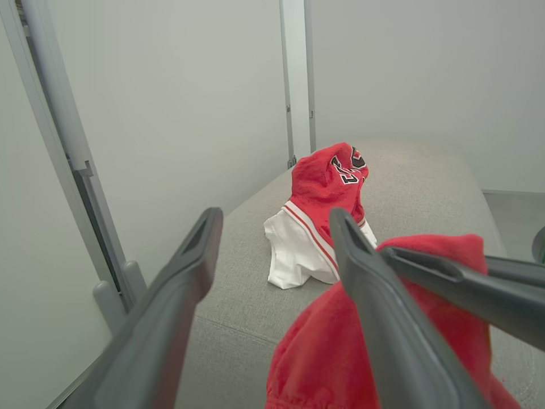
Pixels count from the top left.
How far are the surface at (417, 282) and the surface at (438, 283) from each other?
0.8 centimetres
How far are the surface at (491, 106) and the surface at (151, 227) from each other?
125.7 centimetres
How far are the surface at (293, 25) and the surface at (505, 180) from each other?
111.9 centimetres
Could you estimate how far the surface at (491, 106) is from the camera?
98.9 centimetres
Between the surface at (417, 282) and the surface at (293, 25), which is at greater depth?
the surface at (293, 25)
